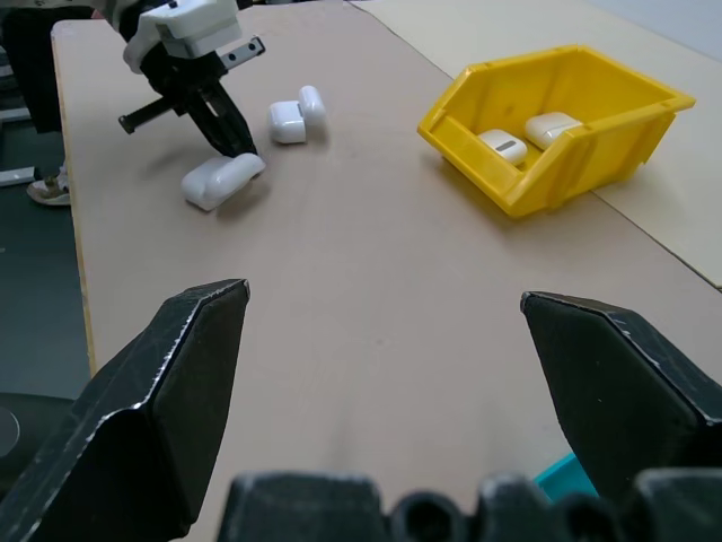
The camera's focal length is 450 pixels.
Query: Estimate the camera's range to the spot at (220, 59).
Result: 32.5 centimetres
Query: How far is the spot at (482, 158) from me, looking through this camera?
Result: 31.3 centimetres
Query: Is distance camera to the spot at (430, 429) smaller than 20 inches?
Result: yes
